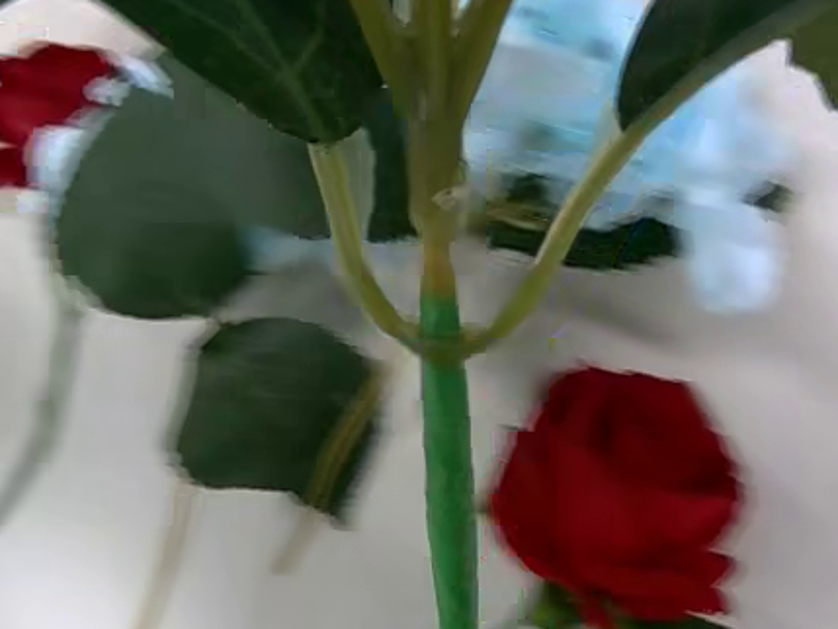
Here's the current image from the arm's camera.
I need the width of the red rose at (606, 491).
6.9 cm
Which has the larger distance to the camera, the red rose at (606, 491) or the red flower at (43, 86)?
The red flower
Distance from the red flower at (43, 86) to the red rose at (606, 491)?
31.7 cm
